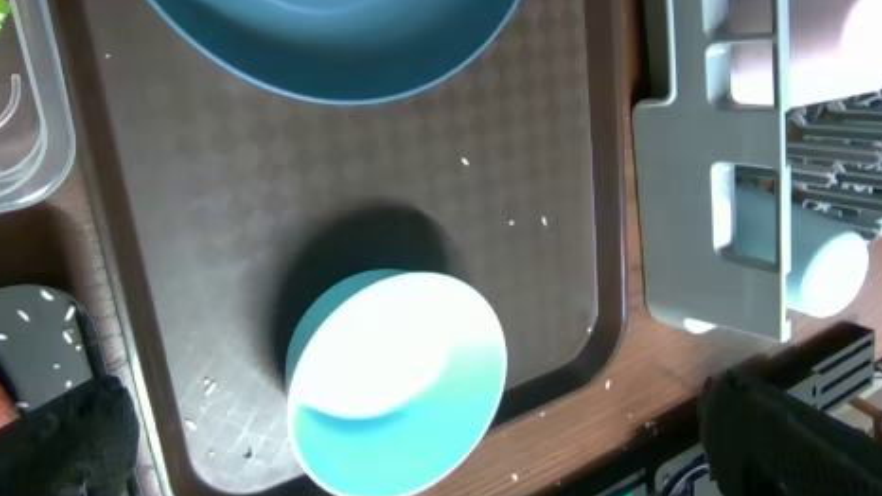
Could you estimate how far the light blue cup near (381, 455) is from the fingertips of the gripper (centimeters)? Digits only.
26.1

